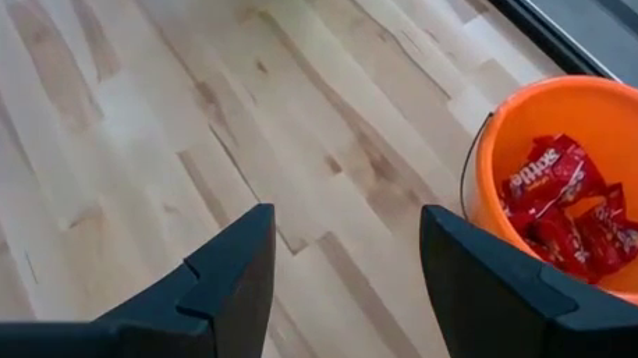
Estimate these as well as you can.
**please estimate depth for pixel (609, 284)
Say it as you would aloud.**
Three hundred forty-seven millimetres

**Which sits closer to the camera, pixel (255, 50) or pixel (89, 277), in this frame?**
Pixel (89, 277)

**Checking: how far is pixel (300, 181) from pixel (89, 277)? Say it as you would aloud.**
Two hundred fourteen millimetres

